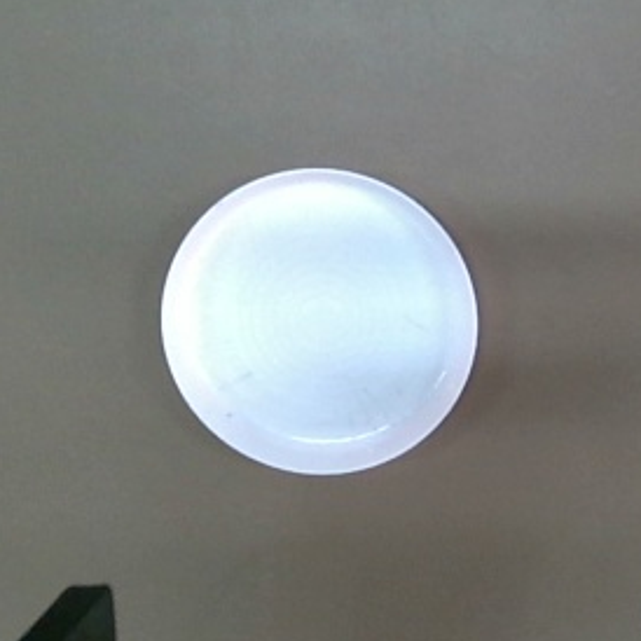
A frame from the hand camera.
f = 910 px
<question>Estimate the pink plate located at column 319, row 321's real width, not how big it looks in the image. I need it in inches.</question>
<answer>7.3 inches</answer>
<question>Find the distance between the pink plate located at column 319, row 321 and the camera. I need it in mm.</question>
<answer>543 millimeters</answer>
